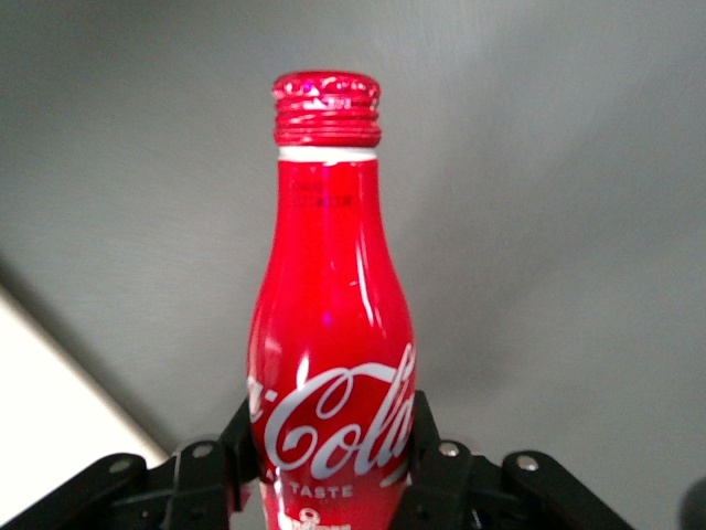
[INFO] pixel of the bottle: <331, 331>
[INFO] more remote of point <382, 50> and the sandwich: no sandwich in view
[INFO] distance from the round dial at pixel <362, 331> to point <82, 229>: not in frame
